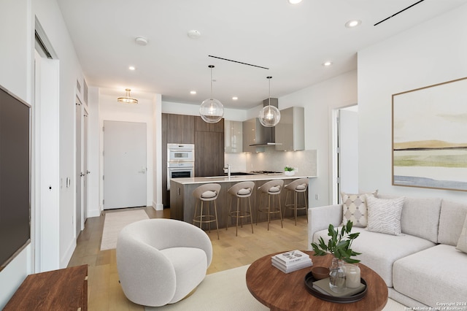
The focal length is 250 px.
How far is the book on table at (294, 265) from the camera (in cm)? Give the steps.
Endpoints: (271, 263), (312, 265)
Physical span ≈ 31.7 cm
Span in pixels = √((312 − 271)² + (265 − 263)²) = 41 px
Depth = focal length × physical span ÷ span in pixels = 250 × 31.7 ÷ 41 = 193.3 cm
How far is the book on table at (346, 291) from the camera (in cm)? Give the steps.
Endpoints: (312, 282), (364, 289)
Physical span ≈ 32.3 cm
Span in pixels = √((364 − 312)² + (289 − 282)²) = 52 px
Depth = focal length × physical span ÷ span in pixels = 250 × 32.3 ÷ 52 = 155.3 cm
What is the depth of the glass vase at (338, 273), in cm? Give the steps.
Endpoints: (337, 258), (337, 293)
Physical span ≈ 21.7 cm
Span in pixels = 293 − 258 = 35 px
Depth = focal length × physical span ÷ span in pixels = 250 × 21.7 ÷ 35 = 155.0 cm
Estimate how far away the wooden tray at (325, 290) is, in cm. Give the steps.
Endpoints: (304, 282), (367, 290)
Physical span ≈ 37.7 cm
Span in pixels = √((367 − 304)² + (290 − 282)²) = 64 px
Depth = focal length × physical span ÷ span in pixels = 250 × 37.7 ÷ 64 = 147.3 cm
